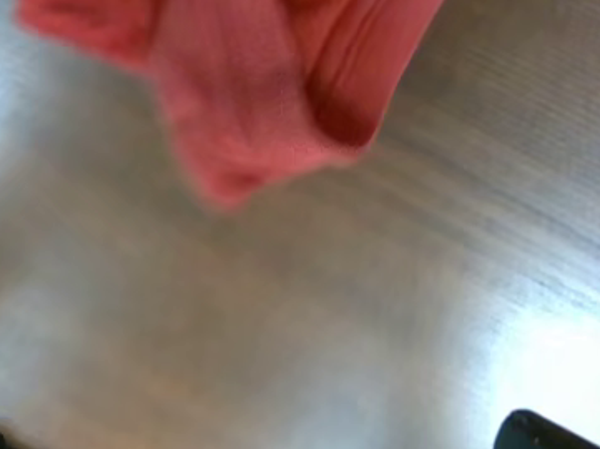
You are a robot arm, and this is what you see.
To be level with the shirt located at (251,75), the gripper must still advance 0.060m.
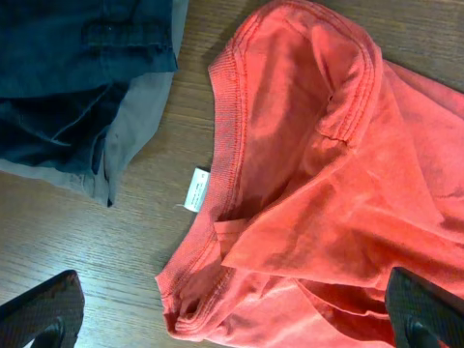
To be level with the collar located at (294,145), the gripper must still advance 0.133m.
